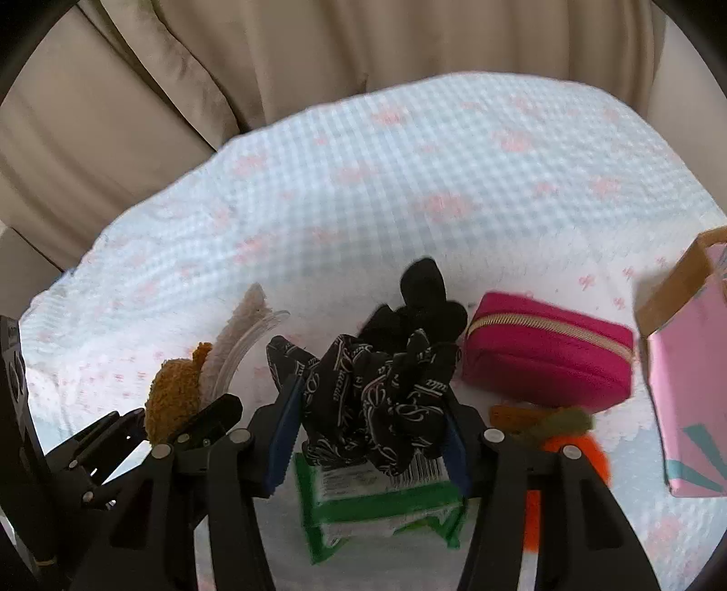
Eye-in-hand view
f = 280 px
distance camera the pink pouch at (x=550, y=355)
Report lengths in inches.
The pink pouch at (x=550, y=355) lies at roughly 4.3 in from the camera.
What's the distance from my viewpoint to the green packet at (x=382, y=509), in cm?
The estimated depth of the green packet at (x=382, y=509) from the camera is 11.1 cm.
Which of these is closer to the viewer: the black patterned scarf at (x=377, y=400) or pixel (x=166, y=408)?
In the comparison between the black patterned scarf at (x=377, y=400) and pixel (x=166, y=408), the closer to the camera is the black patterned scarf at (x=377, y=400).
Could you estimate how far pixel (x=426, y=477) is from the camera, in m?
The estimated depth of pixel (x=426, y=477) from the camera is 0.116 m.
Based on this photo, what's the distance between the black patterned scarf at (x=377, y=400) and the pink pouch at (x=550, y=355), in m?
Measured in 3D, the distance from the black patterned scarf at (x=377, y=400) to the pink pouch at (x=550, y=355) is 0.084 m.
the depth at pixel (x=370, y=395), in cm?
Relative to the camera, pixel (x=370, y=395) sits at a depth of 9.8 cm.
